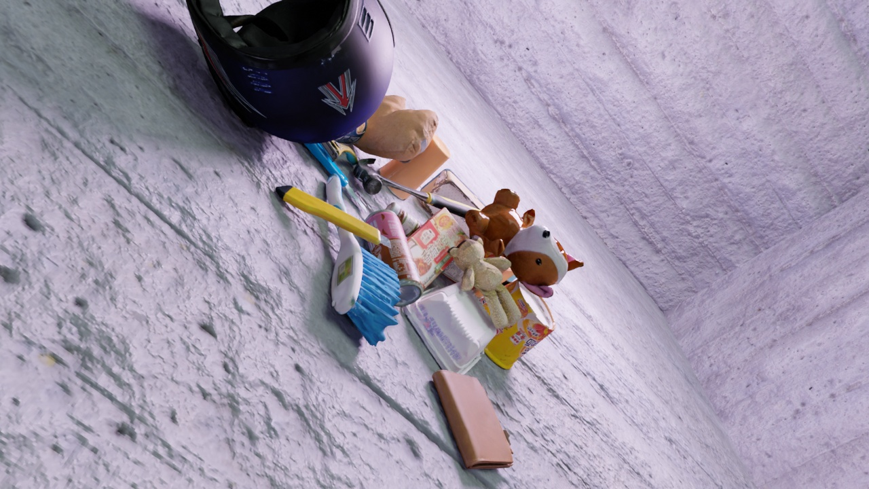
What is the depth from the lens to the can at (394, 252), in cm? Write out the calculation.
Edges: (376, 210), (410, 304)
Real size across the view: about 14.5 cm
Size in pixels = sqrt((410 - 376)^2 + (304 - 210)^2) = 100 px
Focal length: about 620 px
Depth = focal length * real size / size in pixels = 620 * 14.5 / 100 = 89.9 cm
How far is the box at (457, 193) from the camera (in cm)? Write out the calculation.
Edges: (423, 207), (484, 207)
Real size across the view: about 12.6 cm
Size in pixels = 484 - 423 = 61 px
Depth = focal length * real size / size in pixels = 620 * 12.6 / 61 = 128.1 cm
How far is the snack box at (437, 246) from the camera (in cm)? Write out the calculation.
Edges: (467, 235), (421, 281)
Real size across the view: about 10.7 cm
Size in pixels = sqrt((467 - 421)^2 + (281 - 235)^2) = 65 px
Depth = focal length * real size / size in pixels = 620 * 10.7 / 65 = 102.1 cm
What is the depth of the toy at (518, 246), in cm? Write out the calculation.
Edges: (468, 210), (550, 296)
Real size across the view: about 20.3 cm
Size in pixels = sqrt((550 - 468)^2 + (296 - 210)^2) = 119 px
Depth = focal length * real size / size in pixels = 620 * 20.3 / 119 = 105.8 cm
